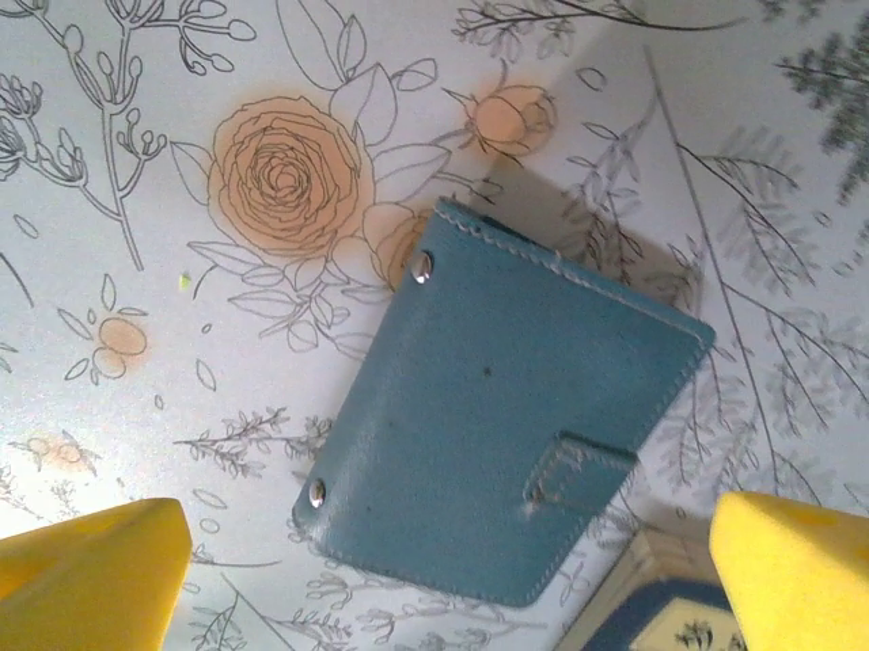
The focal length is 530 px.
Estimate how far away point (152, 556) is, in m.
0.08
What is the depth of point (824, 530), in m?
0.07
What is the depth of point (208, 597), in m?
0.19
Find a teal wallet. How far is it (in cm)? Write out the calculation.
Position in the image: (503, 448)
Opposite edges: (363, 365), (618, 489)
Span in the image = sqrt((618 - 363)^2 + (489 - 365)^2) = 284 px
Physical span ≈ 7.9 cm
Depth = focal length * physical span / span in the image = 530 * 7.9 / 284 = 14.7 cm
